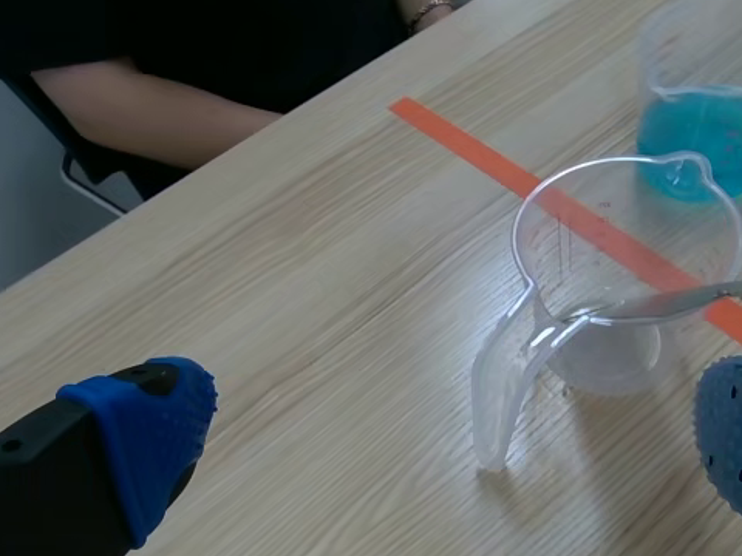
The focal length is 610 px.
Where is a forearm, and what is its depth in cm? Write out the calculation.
Position in the image: (180, 125)
Edge pixels: (135, 153), (161, 79)
Apparent span = √((161 - 135)² + (153 - 79)²) = 78 px
Real span ≈ 7.8 cm
Depth = focal length × real span / apparent span = 610 × 7.8 / 78 = 61.0 cm
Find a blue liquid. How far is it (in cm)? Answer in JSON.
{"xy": [733, 130], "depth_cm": 31.2}
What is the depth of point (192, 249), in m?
0.42
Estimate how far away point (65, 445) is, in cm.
7.8
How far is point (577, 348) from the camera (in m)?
0.33
